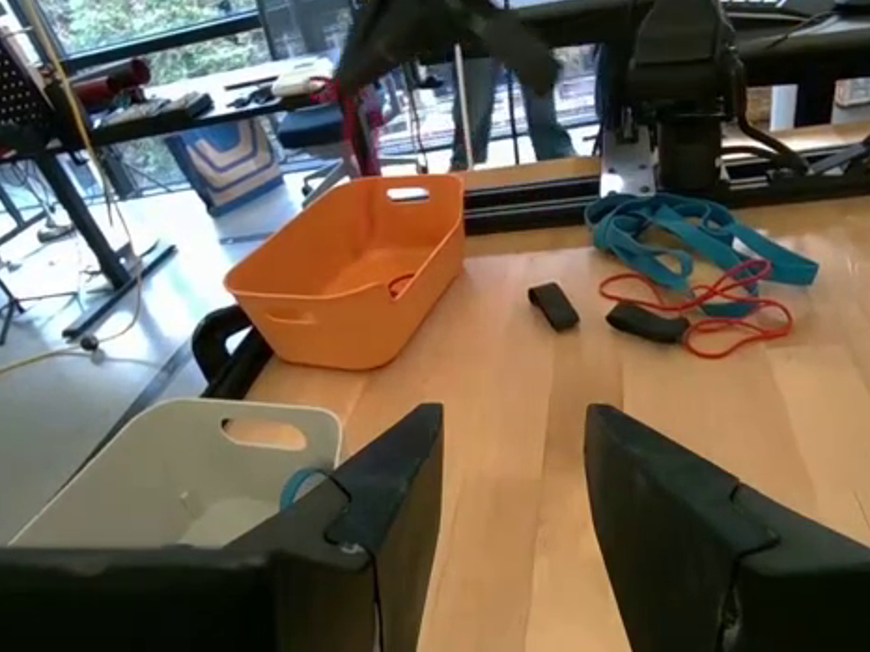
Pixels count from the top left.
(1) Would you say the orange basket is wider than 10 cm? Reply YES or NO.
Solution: YES
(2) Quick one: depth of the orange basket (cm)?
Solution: roughly 42.3 cm
